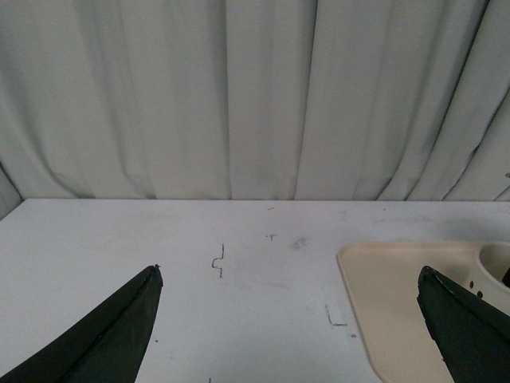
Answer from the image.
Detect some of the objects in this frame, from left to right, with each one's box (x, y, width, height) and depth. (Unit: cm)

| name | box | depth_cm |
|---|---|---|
| white curtain | [0, 0, 510, 215] | 49.0 |
| white bowl | [464, 243, 46, 72] | 37.5 |

